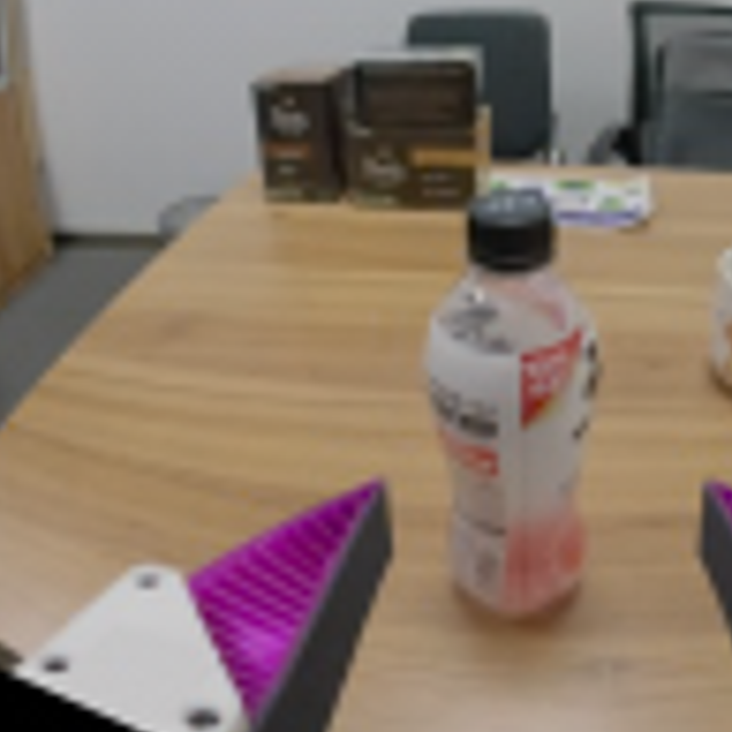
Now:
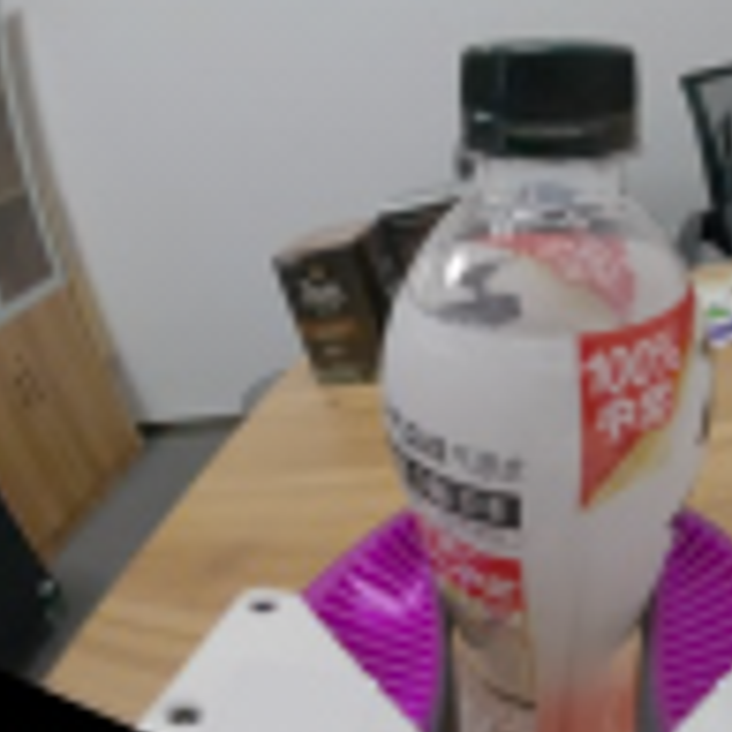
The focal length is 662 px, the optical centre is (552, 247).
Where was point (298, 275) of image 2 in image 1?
[270, 101]
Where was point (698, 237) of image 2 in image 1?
[610, 146]
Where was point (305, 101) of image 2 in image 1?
out of view
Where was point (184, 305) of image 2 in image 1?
[119, 120]
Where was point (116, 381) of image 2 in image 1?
[39, 186]
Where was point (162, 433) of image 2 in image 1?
[72, 244]
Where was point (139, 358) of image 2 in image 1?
[65, 166]
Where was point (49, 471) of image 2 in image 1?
out of view
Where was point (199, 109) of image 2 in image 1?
out of view
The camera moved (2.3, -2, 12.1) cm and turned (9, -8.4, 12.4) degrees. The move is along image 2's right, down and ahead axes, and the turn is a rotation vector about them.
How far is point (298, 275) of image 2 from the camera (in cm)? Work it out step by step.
Same point in image 1: (270, 101)
Lens distortion: too large to triangulate
Estimated depth ≈ 61.5 cm
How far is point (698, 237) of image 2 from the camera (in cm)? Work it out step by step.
Same point in image 1: (610, 146)
Lens distortion: small
Without the rotation = (610, 146) rotated by (-9, 8.4, -12.4) degrees = (696, 228)
Shift in y = 228 − 237 = -9 px, too small to triangulate
Estimated depth ≈ 126.1 cm
